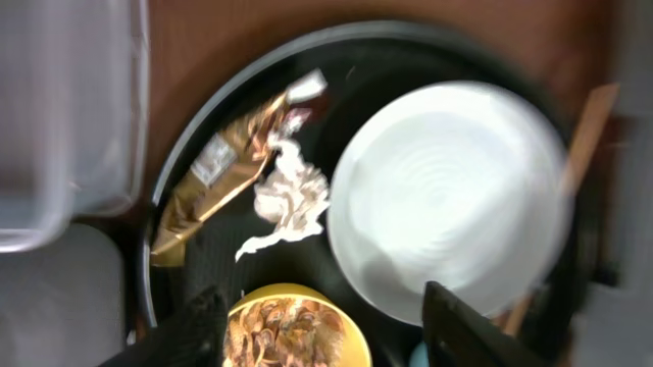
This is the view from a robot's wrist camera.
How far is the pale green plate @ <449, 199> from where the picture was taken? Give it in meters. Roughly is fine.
0.27 m
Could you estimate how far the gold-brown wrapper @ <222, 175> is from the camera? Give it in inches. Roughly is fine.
9 in
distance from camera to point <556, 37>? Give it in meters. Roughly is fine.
0.27 m
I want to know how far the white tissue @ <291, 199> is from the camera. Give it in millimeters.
221 mm
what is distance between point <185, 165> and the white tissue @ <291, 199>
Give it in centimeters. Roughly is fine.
8 cm
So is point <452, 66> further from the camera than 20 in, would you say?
no
